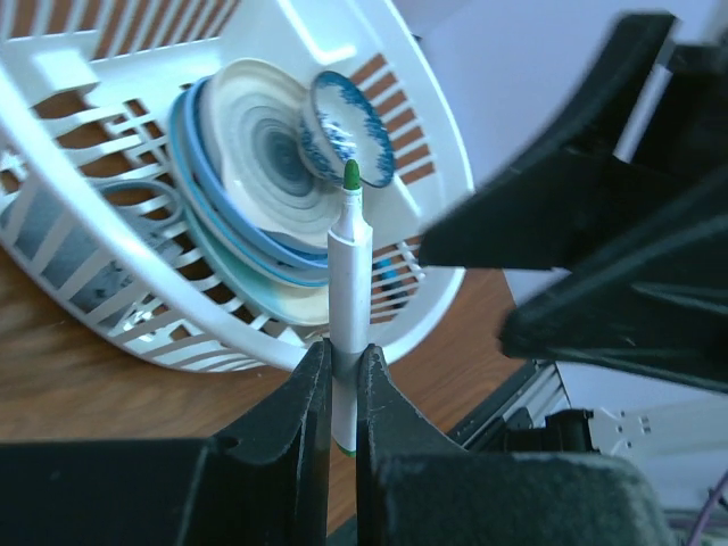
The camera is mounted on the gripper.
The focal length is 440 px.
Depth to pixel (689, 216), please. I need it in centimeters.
11.2 centimeters
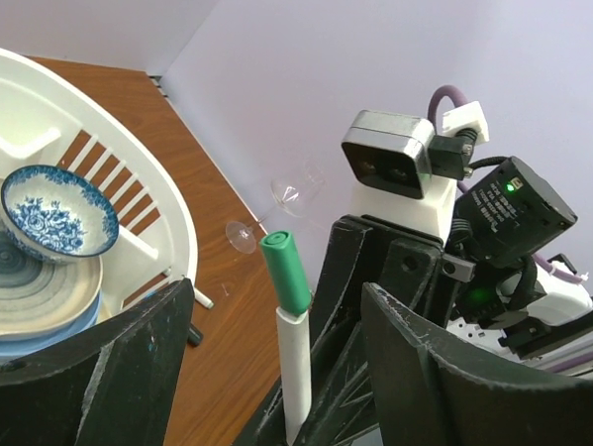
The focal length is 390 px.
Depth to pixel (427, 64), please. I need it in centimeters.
73.3 centimeters
